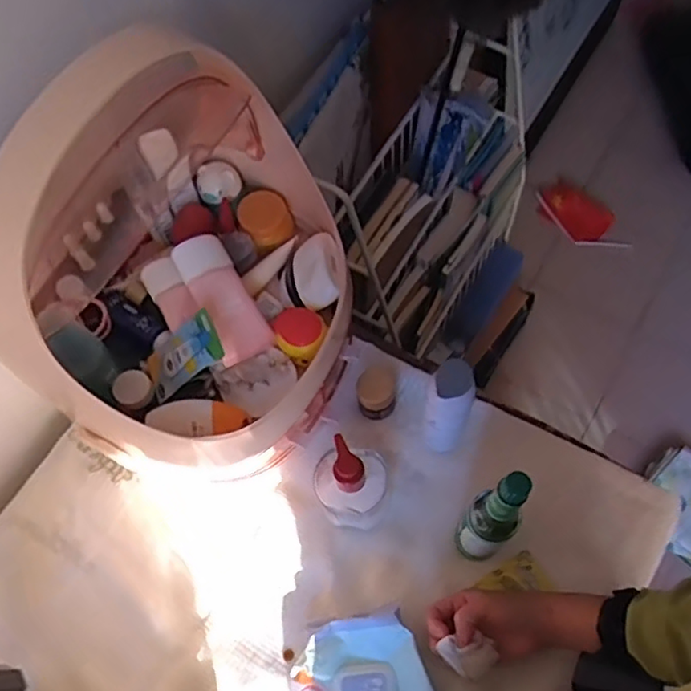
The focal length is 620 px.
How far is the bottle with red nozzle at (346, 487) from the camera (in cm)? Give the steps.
Opposite edges: (339, 433), (339, 526)
True size: about 9.2 cm
Apparent size = 526 - 433 = 93 px
Distance from the camera = focal length * true size / apparent size = 620 * 9.2 / 93 = 61.3 cm
